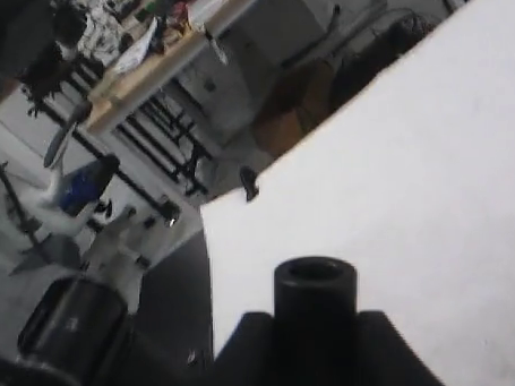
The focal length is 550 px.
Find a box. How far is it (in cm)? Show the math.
Position in the image: (295, 108)
Edge pixels: (255, 139), (333, 73)
Size in pixels = sqrt((333 - 255)^2 + (139 - 73)^2) = 102 px
Actual size ≈ 40.4 cm
Distance = focal length * actual size / size in pixels = 550 * 40.4 / 102 = 217.8 cm
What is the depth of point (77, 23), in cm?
244.0
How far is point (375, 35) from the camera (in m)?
2.57
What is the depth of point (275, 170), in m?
0.76
